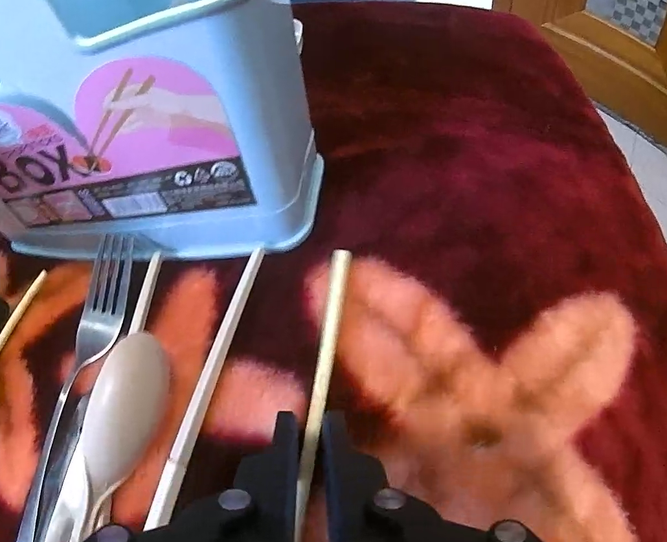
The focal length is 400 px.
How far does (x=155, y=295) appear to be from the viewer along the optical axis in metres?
0.157

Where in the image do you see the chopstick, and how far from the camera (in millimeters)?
(327, 326), 141 millimeters

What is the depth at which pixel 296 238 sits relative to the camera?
165 mm

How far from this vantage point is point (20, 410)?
0.415ft

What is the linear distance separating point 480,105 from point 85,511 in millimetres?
273

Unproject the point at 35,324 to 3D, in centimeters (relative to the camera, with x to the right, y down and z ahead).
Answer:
(-14.3, 2.1, 15.1)

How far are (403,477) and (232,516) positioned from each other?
0.210 ft

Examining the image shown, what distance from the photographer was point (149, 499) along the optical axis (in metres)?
0.108

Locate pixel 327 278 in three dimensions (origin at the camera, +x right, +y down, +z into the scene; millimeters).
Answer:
(-2, 3, 156)

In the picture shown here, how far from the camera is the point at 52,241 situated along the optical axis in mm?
165

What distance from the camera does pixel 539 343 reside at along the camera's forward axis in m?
0.135

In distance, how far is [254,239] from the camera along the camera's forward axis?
0.160 metres

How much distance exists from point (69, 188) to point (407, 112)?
17.3cm

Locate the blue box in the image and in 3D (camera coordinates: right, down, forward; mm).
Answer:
(149, 146), at (-58, -42, 115)

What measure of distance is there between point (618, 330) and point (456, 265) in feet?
0.254

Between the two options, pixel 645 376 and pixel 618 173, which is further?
pixel 618 173

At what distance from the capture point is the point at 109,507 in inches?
4.11

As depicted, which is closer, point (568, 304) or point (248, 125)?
point (248, 125)

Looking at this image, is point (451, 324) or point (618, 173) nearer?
point (451, 324)
